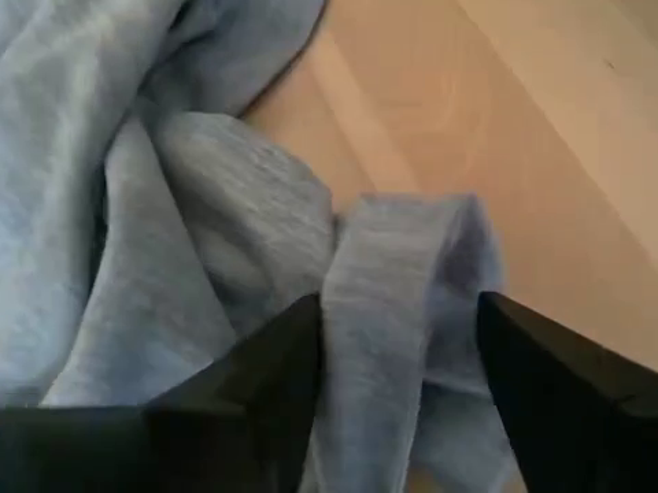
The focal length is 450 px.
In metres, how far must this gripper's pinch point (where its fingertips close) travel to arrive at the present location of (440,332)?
0.011

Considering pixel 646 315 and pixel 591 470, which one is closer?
pixel 591 470

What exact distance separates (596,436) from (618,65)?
138mm

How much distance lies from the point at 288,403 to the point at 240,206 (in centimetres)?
7.4

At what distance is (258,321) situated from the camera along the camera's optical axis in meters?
0.133

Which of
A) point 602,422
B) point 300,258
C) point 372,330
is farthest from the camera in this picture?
point 300,258

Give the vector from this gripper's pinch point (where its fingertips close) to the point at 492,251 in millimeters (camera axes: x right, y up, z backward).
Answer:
(26, 17, -6)

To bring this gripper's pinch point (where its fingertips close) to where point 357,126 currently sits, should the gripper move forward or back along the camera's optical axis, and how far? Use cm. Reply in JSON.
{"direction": "forward", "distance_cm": 4.2}

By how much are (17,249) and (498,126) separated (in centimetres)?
15.7

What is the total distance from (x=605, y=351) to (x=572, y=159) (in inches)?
3.36

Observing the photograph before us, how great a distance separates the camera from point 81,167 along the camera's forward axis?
136mm

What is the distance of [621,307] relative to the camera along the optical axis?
121 millimetres

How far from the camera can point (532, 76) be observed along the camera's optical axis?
14.9 cm

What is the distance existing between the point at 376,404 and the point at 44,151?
0.127m

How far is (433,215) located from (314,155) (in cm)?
5.8

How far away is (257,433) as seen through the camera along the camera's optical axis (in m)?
0.061

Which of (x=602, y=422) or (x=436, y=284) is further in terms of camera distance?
(x=436, y=284)

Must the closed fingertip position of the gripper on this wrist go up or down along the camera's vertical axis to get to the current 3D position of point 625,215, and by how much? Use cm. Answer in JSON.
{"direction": "up", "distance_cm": 2.8}

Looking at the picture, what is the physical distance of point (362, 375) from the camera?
0.322 ft

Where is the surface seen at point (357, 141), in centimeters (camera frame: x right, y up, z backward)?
(1.0, 3.5, -14.9)

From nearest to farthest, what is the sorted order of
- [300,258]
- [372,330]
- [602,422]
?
[602,422]
[372,330]
[300,258]

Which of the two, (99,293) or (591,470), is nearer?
(591,470)

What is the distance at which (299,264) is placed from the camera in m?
0.127

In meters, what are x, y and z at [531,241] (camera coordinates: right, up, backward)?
(0.061, 0.001, -0.131)

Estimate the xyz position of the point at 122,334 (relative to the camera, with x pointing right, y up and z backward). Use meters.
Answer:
(-0.052, -0.022, -0.116)

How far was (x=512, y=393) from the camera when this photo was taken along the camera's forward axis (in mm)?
86

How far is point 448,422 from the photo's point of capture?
11.5 cm
